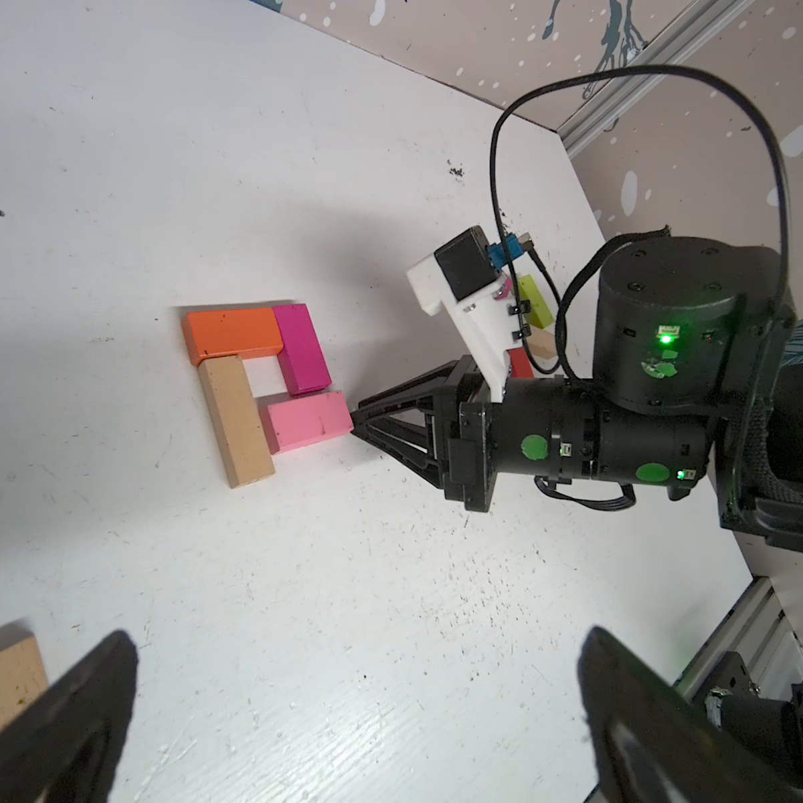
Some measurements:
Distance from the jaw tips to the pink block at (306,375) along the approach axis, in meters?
0.221
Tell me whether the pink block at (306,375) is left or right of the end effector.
left
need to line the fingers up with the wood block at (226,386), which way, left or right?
left
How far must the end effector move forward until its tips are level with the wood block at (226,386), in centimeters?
18.8
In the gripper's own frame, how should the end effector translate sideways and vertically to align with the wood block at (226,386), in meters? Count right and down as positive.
[-0.079, 0.034]
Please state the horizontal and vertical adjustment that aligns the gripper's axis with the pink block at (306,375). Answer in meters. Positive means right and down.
[-0.033, 0.042]
